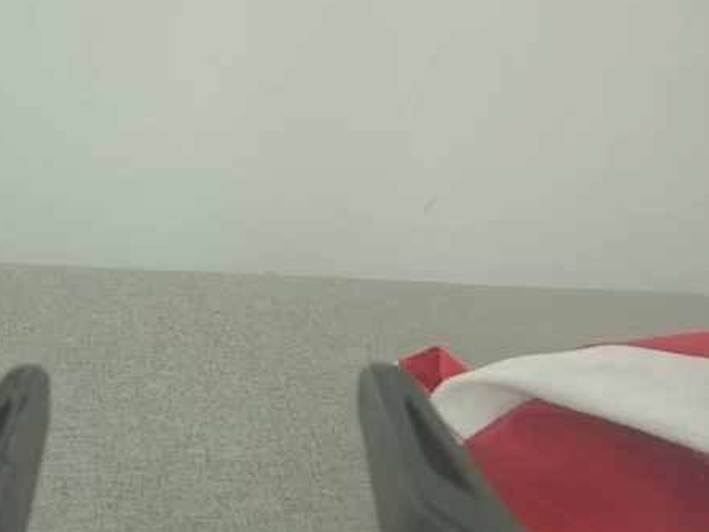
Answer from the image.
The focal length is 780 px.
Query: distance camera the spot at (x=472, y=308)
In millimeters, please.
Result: Approximately 461 millimeters
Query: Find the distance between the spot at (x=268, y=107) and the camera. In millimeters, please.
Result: Approximately 603 millimeters
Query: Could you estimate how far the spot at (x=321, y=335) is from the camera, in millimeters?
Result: Approximately 388 millimeters
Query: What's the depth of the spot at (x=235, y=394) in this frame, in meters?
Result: Approximately 0.322 meters
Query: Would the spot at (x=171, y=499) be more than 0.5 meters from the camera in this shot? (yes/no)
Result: No
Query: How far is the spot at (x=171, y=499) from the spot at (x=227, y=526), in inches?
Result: Approximately 0.9 inches
